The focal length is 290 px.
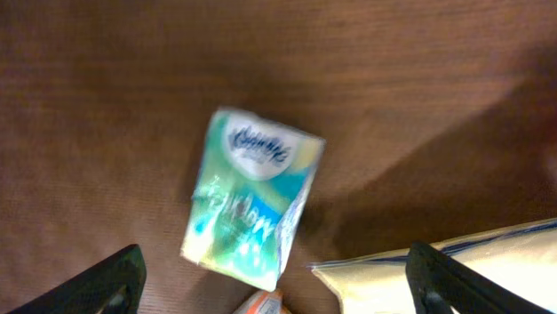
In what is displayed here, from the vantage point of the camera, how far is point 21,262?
0.204m

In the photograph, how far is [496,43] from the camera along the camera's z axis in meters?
0.134

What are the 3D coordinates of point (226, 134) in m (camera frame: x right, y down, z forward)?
(-0.025, -0.011, 0.138)

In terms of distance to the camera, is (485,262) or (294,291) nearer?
(485,262)

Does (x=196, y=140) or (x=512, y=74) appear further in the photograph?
(x=196, y=140)

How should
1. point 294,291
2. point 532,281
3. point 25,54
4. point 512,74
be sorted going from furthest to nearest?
point 25,54 > point 294,291 > point 512,74 > point 532,281

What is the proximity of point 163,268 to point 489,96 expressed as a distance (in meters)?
0.202

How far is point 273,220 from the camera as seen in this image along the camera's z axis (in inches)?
5.19

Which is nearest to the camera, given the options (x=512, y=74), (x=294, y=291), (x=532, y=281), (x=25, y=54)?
(x=532, y=281)

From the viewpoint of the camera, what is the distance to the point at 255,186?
0.133 metres

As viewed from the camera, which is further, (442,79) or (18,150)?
(18,150)

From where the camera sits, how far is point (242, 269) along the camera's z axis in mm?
137

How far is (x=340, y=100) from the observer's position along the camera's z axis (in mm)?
151

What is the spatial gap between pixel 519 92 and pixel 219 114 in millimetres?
141

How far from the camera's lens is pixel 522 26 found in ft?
0.431

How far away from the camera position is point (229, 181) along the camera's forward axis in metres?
0.137

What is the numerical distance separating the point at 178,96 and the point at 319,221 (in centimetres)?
10.9

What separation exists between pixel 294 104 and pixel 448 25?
8.3 cm

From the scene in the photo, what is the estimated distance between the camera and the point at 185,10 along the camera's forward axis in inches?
6.64

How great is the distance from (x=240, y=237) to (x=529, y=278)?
114mm

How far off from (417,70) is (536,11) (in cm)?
5.5

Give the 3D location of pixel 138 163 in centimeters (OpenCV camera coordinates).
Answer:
(-8.8, 0.4, 17.9)

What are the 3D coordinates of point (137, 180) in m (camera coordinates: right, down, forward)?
(-0.088, 0.014, 0.180)
